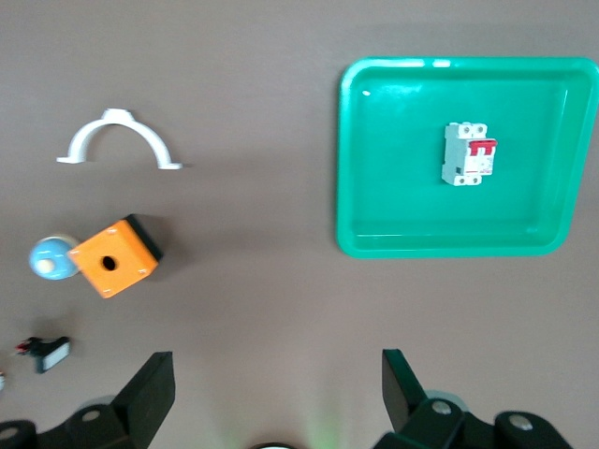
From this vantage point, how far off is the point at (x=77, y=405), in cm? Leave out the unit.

60.6

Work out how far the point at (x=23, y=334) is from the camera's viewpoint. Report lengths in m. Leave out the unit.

0.561

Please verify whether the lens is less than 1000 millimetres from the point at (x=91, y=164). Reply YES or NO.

YES

